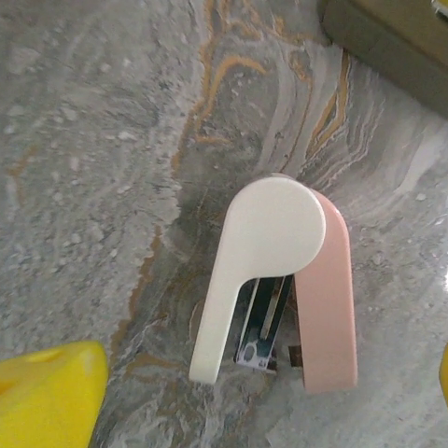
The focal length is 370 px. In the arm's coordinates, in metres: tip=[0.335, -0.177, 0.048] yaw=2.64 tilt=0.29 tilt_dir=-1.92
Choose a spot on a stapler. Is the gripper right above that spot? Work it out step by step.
Stapler: at (284, 245)
Going straight down, the gripper lands at: (276, 328)
Error right in the image: about 0.002 m
Error up in the image: about 0.030 m
Image right, in the arm's axes = (cos(yaw), sin(yaw)) = (cos(2.64), sin(2.64)) = (-0.877, 0.481)
Image up, in the arm's axes = (-sin(yaw), cos(yaw)) = (-0.481, -0.877)
Move = error right * image right + error up * image up = 0.002 * (-0.877, 0.481) + 0.030 * (-0.481, -0.877) = (-0.016, -0.025) m
Target = tip + move = (0.335, -0.177) + (-0.016, -0.025) = (0.319, -0.202) m
Distance to move = sqrt((-0.016)^2 + (-0.025)^2) = 0.030 m
Lined up (within 0.02 m)? 0.030 >= 0.02, so no
